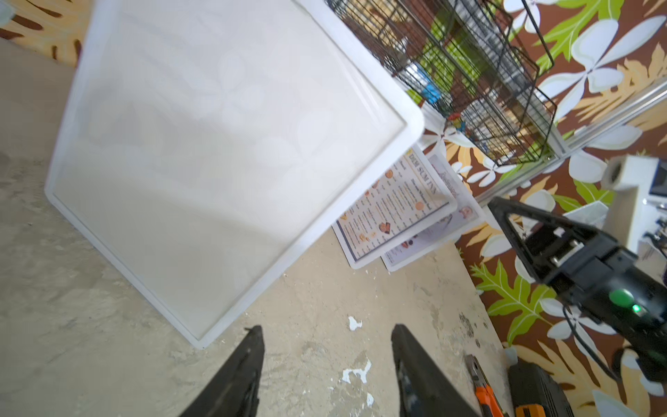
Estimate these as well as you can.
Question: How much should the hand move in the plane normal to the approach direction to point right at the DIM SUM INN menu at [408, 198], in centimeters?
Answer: 13.6 cm to the right / 8.8 cm down.

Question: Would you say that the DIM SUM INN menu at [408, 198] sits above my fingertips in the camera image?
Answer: Yes.

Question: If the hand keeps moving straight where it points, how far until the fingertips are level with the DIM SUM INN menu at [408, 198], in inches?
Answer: About 12.3 in.

